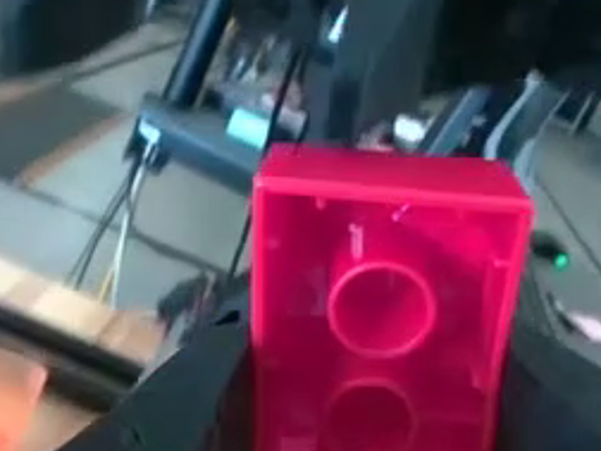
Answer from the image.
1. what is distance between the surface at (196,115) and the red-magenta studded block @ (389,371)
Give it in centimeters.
105.8
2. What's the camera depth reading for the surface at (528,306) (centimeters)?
110.4
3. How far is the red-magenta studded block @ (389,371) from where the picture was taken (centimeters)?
9.5
